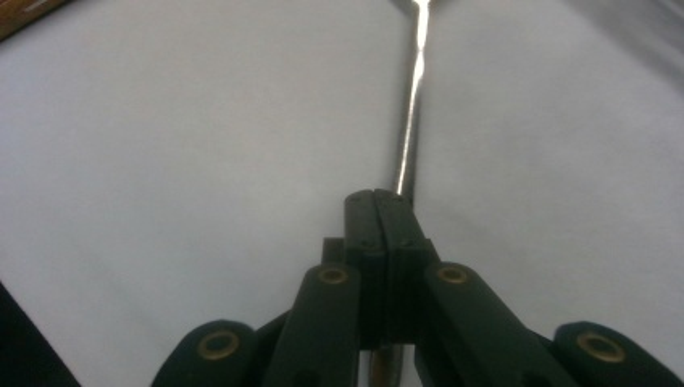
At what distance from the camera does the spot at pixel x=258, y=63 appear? 13.2 cm
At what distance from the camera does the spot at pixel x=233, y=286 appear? 11.8 cm
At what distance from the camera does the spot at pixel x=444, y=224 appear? 11.8 cm
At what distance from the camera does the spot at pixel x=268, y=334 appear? 6.2 cm
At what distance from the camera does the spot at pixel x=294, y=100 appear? 12.8 cm
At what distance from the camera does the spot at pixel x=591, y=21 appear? 12.8 cm
